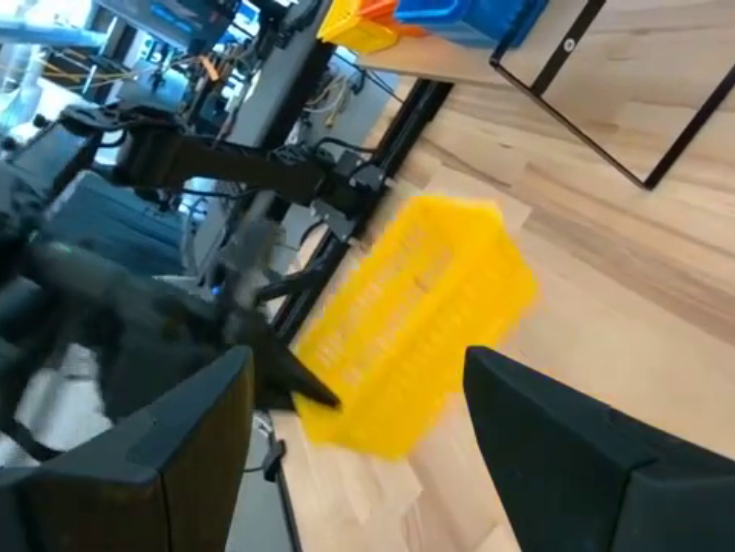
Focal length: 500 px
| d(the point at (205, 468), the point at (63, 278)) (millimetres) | 255 |
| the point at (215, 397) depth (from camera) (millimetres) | 76 |
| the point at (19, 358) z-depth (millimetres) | 223 |
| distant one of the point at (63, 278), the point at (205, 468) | point at (63, 278) |
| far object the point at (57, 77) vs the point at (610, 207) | point at (57, 77) |
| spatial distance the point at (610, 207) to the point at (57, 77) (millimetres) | 4805 |
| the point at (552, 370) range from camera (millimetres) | 421 |
